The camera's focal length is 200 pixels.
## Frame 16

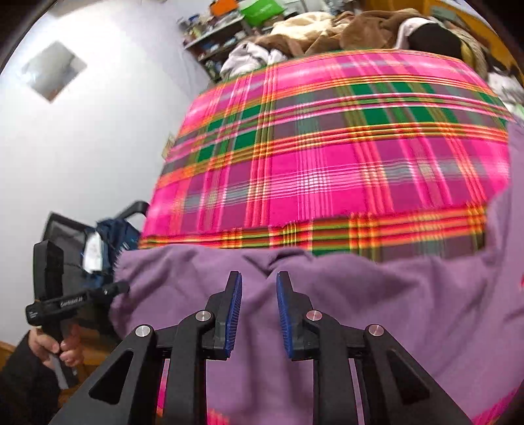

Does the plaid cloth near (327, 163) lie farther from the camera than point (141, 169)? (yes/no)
No.
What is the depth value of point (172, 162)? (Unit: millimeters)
Approx. 406 mm.
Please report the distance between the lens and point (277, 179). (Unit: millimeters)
Approx. 268 mm.
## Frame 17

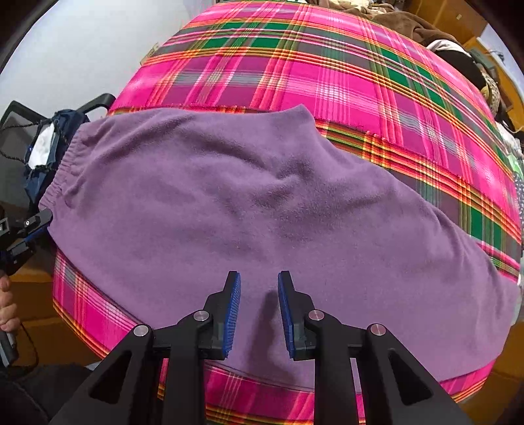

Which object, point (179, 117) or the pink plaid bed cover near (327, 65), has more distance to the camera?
The pink plaid bed cover near (327, 65).
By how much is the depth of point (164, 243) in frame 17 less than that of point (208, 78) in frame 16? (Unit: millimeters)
1894 mm.
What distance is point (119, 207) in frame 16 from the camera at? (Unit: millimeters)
Approx. 937 mm.
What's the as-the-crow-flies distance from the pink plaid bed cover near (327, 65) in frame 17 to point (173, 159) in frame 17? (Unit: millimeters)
Approx. 189 mm.
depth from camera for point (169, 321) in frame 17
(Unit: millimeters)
Approx. 112 mm.
